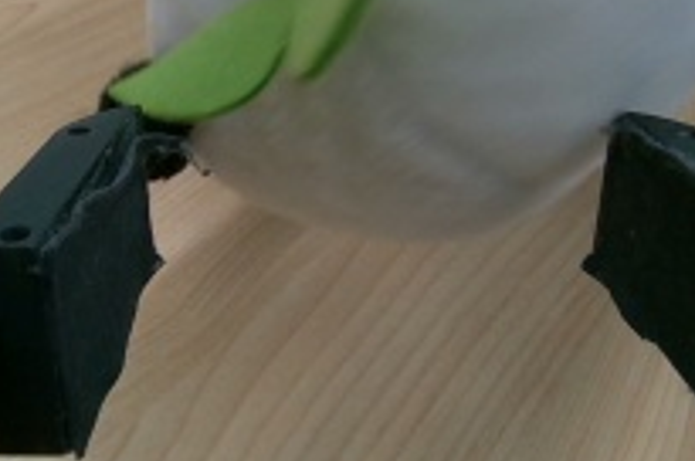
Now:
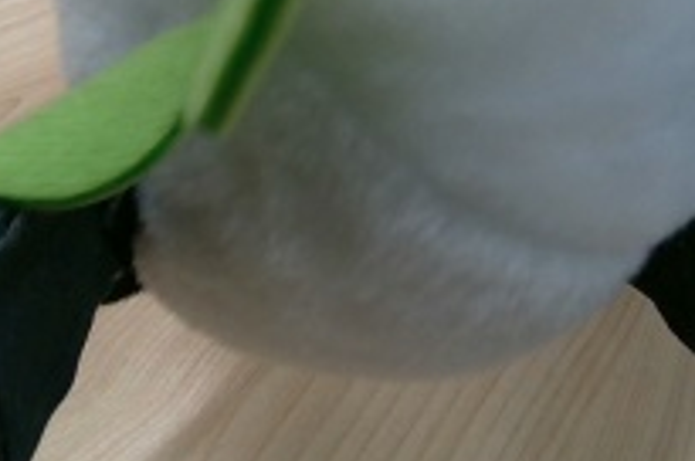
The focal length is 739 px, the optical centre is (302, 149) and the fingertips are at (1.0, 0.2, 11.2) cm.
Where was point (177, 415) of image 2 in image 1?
[183, 329]
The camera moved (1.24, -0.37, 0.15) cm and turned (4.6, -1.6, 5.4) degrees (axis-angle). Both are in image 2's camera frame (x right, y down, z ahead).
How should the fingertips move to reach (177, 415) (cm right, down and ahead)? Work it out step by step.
Match in image 1: (183, 329)
Lens distortion: small
Without the rotation = (183, 329) rotated by (-4.6, 1.6, -5.4) degrees = (222, 402)
Disparity in x = 222 − 177 = 45 px
Pixels from centre = 222 − 302 = -80 px
Depth = (focal length × move right − pixels from centre × move ahead) / disparity = (739 × 1.24 − (-80) × 0.15) / 45 = (916.36 − (-12)) / 45 = 928.36 / 45 = 20.6 cm
Right of the camera = (x − centre x) × depth / focal length = (177 − 302) × 20.6 / 739 = -3.5 cm
Down from the camera = (y − centre y) × depth / focal length = (415 − 149) × 20.6 / 739 = 7.4 cm
From the fingertips = (right, down, depth) − fingertips = (-3.5, 7.4, 20.6) − (1.0, 0.2, 11.2) = (-4.5, 7.2, 9.4) cm
Would closing now pinch that exact spot? no
